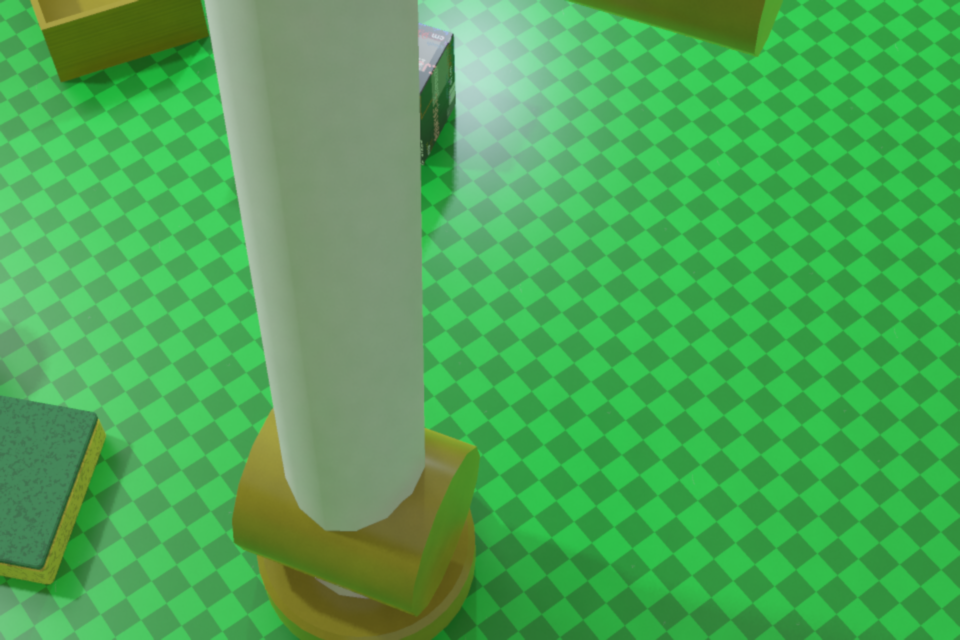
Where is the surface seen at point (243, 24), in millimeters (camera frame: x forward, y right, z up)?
(530, -82, 103)

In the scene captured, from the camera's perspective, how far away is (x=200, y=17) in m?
1.168

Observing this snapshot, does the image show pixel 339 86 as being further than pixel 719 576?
No

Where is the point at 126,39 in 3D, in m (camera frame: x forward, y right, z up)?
(1.156, -0.268, 0.213)

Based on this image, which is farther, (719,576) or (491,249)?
(491,249)

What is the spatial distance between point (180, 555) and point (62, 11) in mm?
477

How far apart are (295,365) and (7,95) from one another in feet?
1.845

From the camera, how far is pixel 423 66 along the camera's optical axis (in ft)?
3.503

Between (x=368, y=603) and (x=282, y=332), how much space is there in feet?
0.906

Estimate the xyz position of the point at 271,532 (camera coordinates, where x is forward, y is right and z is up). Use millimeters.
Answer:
(848, -116, -118)

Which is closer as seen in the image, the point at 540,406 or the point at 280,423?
the point at 280,423

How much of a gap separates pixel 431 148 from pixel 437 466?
1.164 feet

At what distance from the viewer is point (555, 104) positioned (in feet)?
3.779

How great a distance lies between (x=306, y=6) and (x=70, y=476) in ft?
1.737

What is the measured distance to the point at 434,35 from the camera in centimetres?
108.2

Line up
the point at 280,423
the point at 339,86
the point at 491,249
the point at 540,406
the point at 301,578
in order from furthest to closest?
1. the point at 491,249
2. the point at 540,406
3. the point at 301,578
4. the point at 280,423
5. the point at 339,86

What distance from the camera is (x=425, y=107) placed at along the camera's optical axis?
1077mm

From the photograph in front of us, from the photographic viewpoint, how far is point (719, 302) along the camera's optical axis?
1060 mm

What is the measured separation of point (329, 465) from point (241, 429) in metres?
0.249

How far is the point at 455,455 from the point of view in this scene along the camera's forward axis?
0.851 meters

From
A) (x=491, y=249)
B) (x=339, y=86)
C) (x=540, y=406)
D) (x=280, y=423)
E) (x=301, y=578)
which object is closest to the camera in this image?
(x=339, y=86)

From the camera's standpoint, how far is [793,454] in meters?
0.999

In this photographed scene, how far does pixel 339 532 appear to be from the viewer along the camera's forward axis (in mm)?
835
